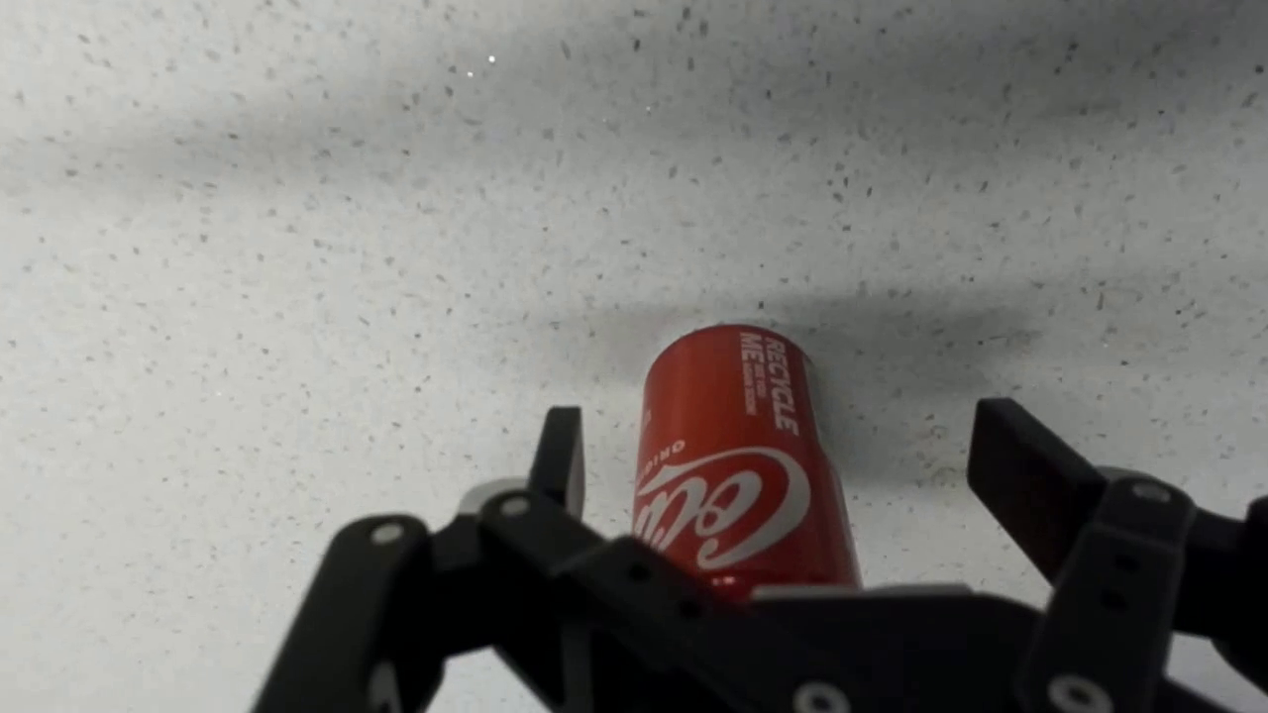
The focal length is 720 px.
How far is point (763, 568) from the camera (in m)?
0.152
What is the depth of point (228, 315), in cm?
23.4
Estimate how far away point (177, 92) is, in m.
0.192
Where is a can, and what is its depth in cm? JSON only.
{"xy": [733, 437], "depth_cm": 18.4}
